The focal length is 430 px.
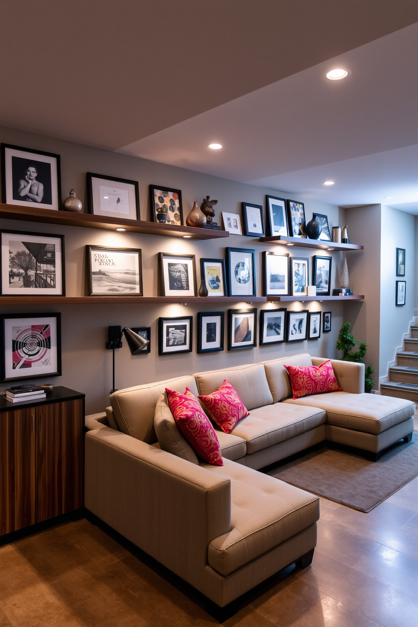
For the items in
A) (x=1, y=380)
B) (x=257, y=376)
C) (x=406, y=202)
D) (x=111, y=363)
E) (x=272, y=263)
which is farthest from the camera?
(x=406, y=202)

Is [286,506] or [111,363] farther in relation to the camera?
[111,363]

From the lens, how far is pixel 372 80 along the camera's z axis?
230 cm

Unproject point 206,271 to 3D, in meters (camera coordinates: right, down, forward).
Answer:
(-0.03, -0.42, 4.31)

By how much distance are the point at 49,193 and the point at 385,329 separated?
5.06m

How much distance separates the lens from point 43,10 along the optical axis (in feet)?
5.41

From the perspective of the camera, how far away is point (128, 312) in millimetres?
3662

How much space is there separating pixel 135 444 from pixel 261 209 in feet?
10.4

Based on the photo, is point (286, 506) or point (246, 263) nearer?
point (286, 506)

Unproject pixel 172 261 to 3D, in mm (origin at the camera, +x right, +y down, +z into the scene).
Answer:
(-330, -472, 3975)

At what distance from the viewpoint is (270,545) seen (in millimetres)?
2178

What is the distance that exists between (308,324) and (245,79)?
13.1 ft

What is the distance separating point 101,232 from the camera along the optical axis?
3.45 metres

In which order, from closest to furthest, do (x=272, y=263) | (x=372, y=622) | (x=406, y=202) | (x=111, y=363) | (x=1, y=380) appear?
(x=372, y=622), (x=1, y=380), (x=111, y=363), (x=272, y=263), (x=406, y=202)

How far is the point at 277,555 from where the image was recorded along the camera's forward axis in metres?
2.25

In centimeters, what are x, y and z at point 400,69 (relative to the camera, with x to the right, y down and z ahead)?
(97, -123, 219)

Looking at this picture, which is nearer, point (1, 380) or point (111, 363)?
point (1, 380)

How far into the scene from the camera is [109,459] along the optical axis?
2.70 m

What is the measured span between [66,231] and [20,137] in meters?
0.69

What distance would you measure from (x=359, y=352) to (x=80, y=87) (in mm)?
4932

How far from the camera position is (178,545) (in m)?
2.21

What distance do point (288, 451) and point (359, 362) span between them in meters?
2.76

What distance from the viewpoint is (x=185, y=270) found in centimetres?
409
